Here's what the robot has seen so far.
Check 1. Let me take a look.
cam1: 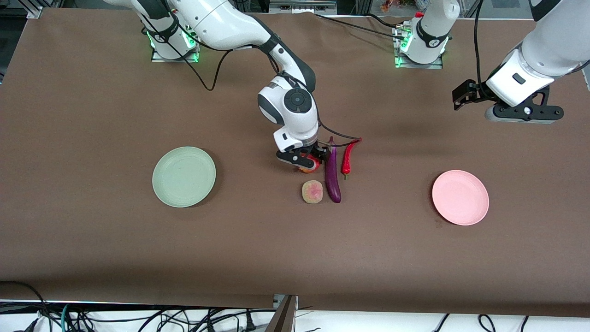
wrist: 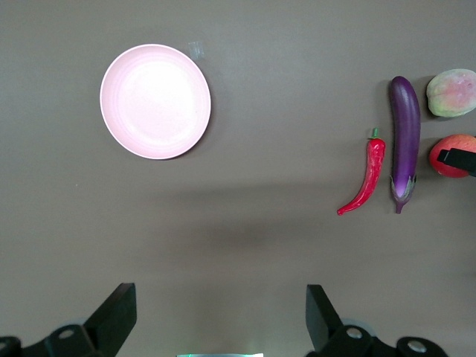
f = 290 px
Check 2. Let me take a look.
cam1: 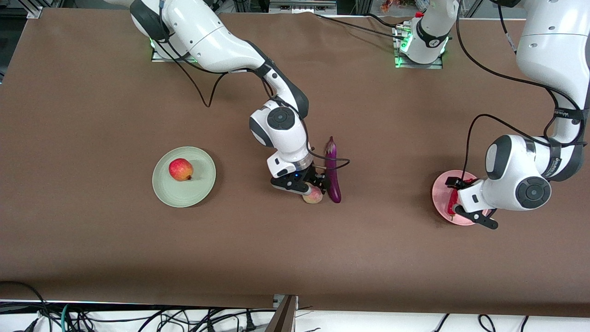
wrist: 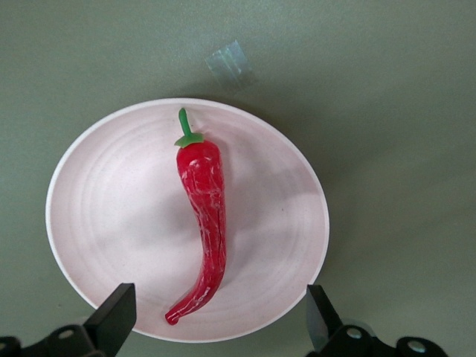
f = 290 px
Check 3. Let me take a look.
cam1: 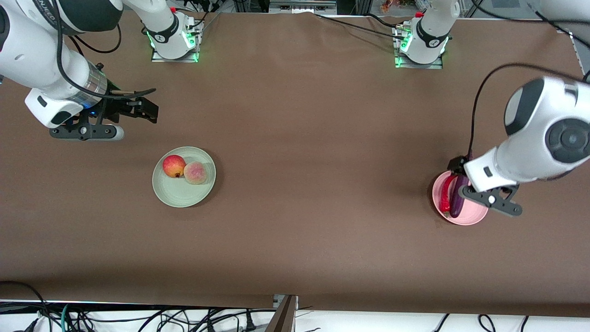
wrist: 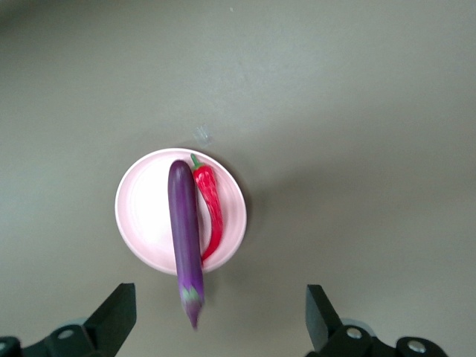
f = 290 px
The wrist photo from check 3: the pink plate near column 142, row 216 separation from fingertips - 31.4 cm.
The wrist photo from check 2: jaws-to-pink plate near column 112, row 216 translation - 8.5 cm to the left, then 3.2 cm up, then 5.2 cm forward.
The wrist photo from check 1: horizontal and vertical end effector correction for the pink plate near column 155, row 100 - 14.6 cm to the left, then 17.7 cm up.
